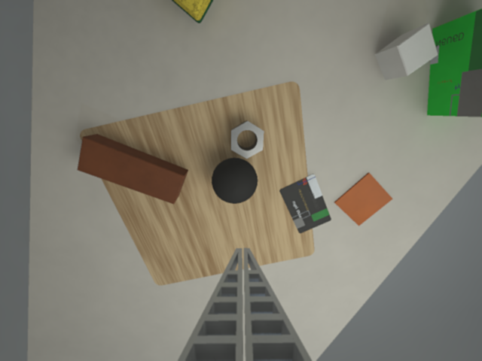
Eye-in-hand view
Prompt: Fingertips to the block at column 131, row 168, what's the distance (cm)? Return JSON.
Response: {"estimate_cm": 17.9}

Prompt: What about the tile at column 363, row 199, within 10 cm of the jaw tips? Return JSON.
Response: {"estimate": false}

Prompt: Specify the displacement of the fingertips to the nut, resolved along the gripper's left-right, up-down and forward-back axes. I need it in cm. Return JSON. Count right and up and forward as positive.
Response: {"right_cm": 0.7, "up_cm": 3.2, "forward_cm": 13.9}

